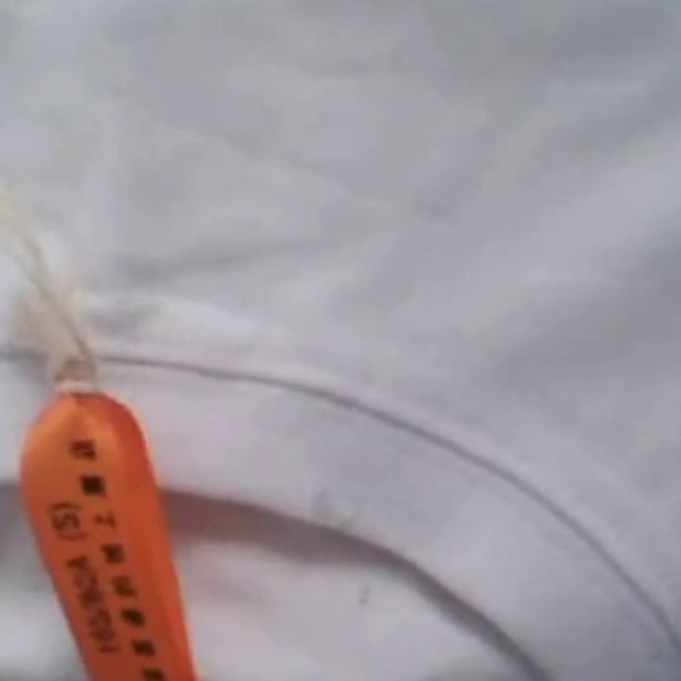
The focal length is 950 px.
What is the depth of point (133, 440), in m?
0.13
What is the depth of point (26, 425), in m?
0.13
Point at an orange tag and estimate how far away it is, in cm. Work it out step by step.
Location: (90, 487)
Opposite edges: (52, 577), (168, 547)
Span in pixels = √((168 − 52)² + (577 − 547)²) = 120 px
Physical span ≈ 1.6 cm
Distance = focal length × physical span ÷ span in pixels = 950 × 1.6 ÷ 120 = 12.7 cm
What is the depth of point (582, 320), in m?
0.13
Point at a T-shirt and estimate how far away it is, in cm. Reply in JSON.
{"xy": [518, 308], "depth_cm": 13.2}
